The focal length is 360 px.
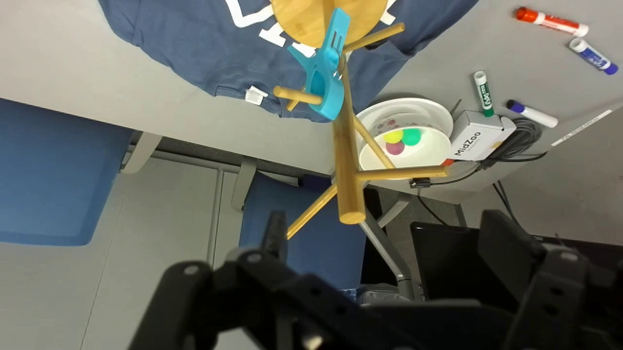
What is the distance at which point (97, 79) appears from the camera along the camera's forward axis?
2.042 ft

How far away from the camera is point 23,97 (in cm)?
64.9

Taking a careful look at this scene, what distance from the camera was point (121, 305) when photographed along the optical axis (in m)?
1.624

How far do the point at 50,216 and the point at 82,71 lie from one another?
1.499 feet

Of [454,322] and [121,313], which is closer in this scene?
[454,322]

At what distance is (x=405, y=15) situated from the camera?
0.533 metres

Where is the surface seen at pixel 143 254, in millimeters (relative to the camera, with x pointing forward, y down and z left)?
(1761, 389, 831)

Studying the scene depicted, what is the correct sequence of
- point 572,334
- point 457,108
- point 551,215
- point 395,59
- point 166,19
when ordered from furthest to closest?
point 551,215
point 457,108
point 395,59
point 166,19
point 572,334

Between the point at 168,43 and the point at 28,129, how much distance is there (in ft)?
1.924

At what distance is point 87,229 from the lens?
912 mm

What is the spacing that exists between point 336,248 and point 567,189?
0.822 metres

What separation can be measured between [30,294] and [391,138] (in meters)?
1.625

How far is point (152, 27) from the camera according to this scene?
0.537 meters

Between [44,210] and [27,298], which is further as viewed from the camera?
[27,298]

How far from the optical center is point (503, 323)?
0.089 meters

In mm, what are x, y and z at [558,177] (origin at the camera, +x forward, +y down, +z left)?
(1245, 7, -856)

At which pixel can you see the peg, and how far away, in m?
(320,63), 0.375 m

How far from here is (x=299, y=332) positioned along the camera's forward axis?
10.0 cm
